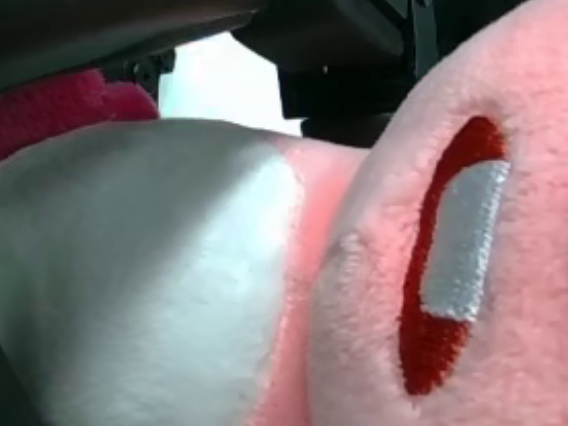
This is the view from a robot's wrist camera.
<question>How much distance separates the camera from pixel (270, 247)? Round it.</question>
<answer>Around 10 cm</answer>
<question>Give an estimate of the distance between pixel (93, 326) and pixel (237, 252). Round it.</question>
<answer>Around 2 cm</answer>
<question>Estimate depth: pixel (93, 326). Round it.</question>
<answer>Around 10 cm</answer>
<question>i need the depth for pixel (482, 342)
Round it.</question>
<answer>Around 8 cm</answer>
